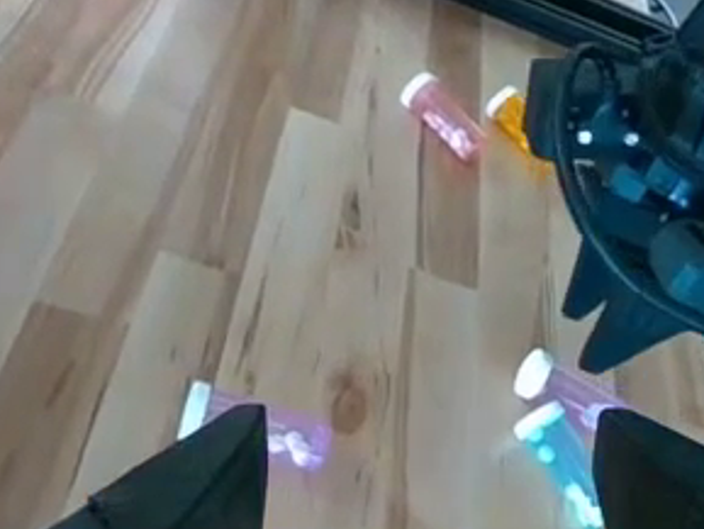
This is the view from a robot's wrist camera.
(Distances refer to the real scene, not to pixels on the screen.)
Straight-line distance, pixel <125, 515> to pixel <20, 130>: 38.7 cm.
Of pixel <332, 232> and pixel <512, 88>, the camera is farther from pixel <512, 88>.
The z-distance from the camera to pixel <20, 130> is 41.6 cm.
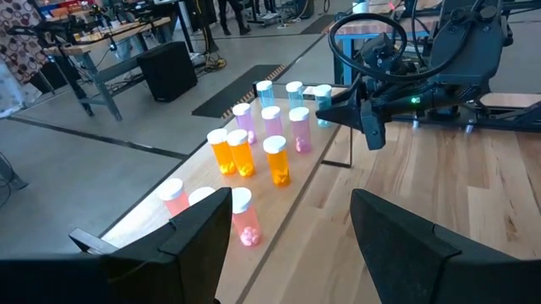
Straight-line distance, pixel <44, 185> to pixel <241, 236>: 267.1 cm.
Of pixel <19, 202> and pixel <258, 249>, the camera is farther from pixel <19, 202>.
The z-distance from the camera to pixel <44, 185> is 221.1 cm.
